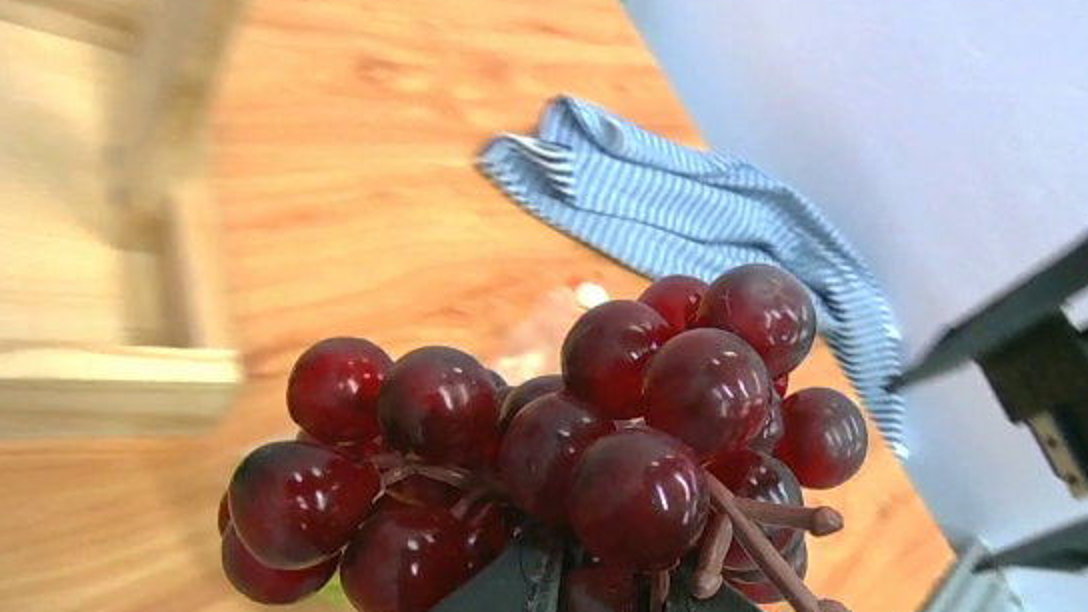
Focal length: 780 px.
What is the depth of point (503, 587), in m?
0.100
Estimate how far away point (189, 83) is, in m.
0.296
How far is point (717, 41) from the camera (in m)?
0.834
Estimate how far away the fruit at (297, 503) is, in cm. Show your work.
Physical span: about 1.9 cm
Opposite edges: (273, 567), (321, 444)
Span in pixels = sqrt((321 - 273)^2 + (567 - 444)^2) = 132 px
Distance = focal length * physical span / span in pixels = 780 * 1.9 / 132 = 11.2 cm
